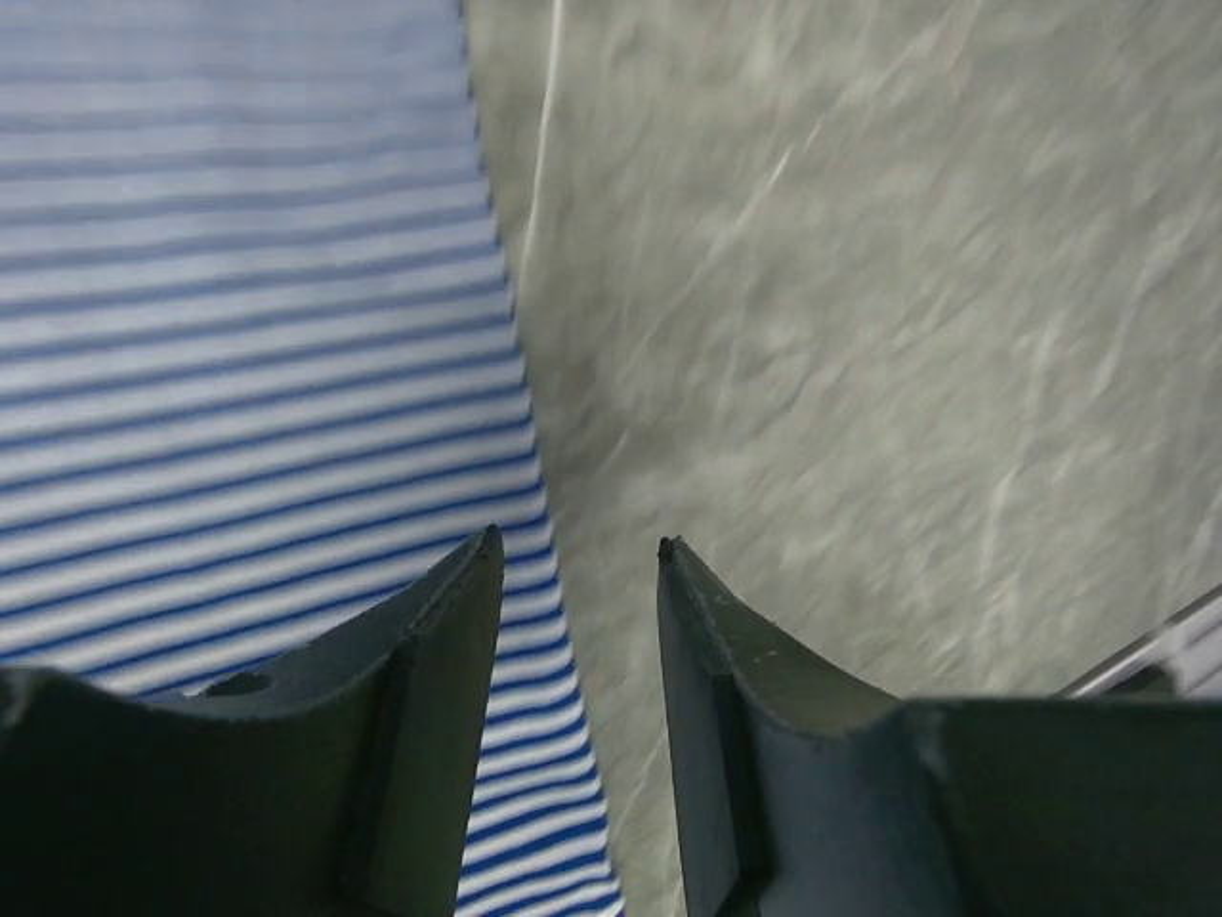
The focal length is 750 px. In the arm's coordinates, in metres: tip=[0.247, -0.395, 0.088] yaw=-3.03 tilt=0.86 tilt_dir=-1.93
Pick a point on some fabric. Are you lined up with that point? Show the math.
Fabric: pixel (264, 402)
Going straight down, the gripper lands at: (468, 492)
Gap right in the picture ≈ -0.052 m
Gap up in the picture ≈ 0.027 m
Picture right, in the arm's axes = (cos(yaw), sin(yaw)) = (cos(-3.03), sin(-3.03)) = (-0.994, -0.111)
Picture up, in the arm's axes = (-sin(yaw), cos(yaw)) = (0.111, -0.994)
Move = gap right · picture right + gap up · picture up = -0.052 · (-0.994, -0.111) + 0.027 · (0.111, -0.994) = (0.055, -0.021) m
Goal = tip + move = (0.247, -0.395) + (0.055, -0.021) = (0.302, -0.416) m
Distance to move = √(0.055² + (-0.021)²) = 0.059 m
Lined up (within 0.02 m)? 0.059 ≥ 0.02, so no
